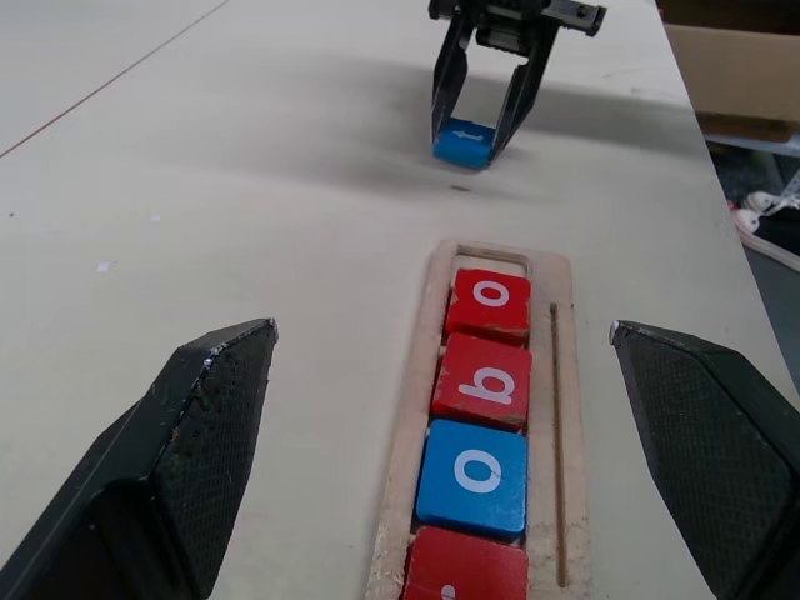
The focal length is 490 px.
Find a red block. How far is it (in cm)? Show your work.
Pixel: (465, 571)
Opposite edges: (408, 563), (528, 563)
Size in the image = 528 - 408 = 120 px
Physical size: about 3.2 cm
Depth = focal length * physical size / size in the image = 490 * 3.2 / 120 = 13.1 cm
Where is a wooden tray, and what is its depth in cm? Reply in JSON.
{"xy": [413, 414], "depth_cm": 16.4}
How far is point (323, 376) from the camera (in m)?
0.18
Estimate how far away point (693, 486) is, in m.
0.07
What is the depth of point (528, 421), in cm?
16.4
